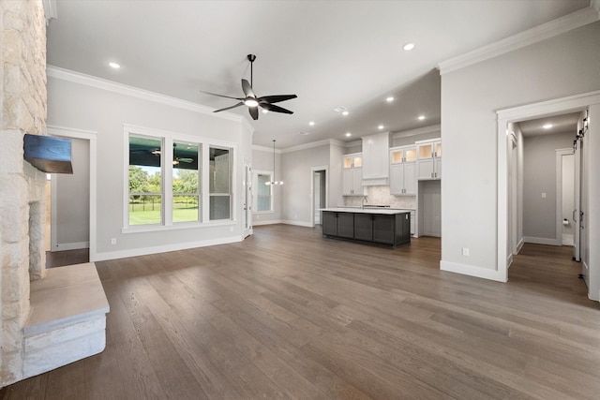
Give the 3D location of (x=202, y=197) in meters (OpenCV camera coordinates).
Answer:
(-2.28, -0.07, 5.84)

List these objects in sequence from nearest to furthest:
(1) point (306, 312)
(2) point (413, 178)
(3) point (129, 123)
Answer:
(1) point (306, 312)
(3) point (129, 123)
(2) point (413, 178)

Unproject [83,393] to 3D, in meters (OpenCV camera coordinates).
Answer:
(-1.31, 1.18, 1.50)

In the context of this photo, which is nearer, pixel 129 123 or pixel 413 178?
pixel 129 123

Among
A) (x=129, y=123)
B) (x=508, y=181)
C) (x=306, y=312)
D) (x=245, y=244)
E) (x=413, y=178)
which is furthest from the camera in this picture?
(x=413, y=178)

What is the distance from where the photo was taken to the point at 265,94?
5117 mm

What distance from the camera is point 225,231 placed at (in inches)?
245

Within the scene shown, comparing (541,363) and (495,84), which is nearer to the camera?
(541,363)

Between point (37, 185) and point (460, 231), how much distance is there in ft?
16.7

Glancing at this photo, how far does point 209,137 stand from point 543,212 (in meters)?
8.47

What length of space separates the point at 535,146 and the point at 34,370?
9456mm

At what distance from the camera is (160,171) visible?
528cm

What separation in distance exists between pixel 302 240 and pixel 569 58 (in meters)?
5.70

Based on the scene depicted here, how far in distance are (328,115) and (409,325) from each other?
17.9 feet

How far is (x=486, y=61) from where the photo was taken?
141 inches

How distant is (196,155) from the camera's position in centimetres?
589

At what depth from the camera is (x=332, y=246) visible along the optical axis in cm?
589

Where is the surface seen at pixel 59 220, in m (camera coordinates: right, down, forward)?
(-5.42, 0.46, 5.60)

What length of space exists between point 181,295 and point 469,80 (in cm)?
501

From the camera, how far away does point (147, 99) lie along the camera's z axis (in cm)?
505

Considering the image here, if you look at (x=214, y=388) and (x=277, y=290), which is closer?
(x=214, y=388)

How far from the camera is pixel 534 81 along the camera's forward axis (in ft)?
10.6

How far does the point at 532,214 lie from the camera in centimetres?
640
